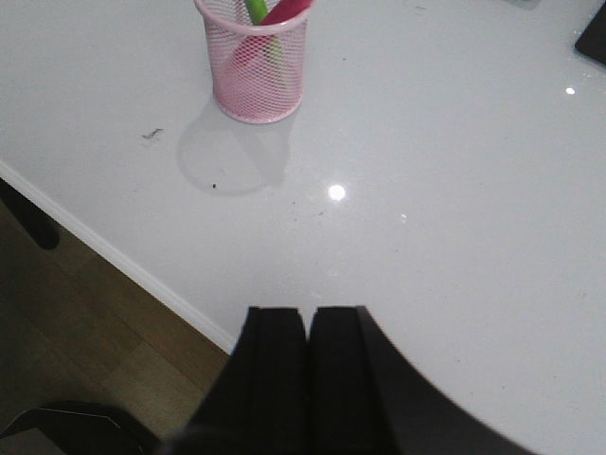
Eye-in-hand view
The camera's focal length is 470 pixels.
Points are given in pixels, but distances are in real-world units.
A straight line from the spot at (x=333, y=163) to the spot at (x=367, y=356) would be 307 millimetres long.
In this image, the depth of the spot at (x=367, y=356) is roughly 92 millimetres.
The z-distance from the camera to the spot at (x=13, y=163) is 374 millimetres.
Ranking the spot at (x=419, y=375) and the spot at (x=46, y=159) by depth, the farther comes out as the spot at (x=46, y=159).
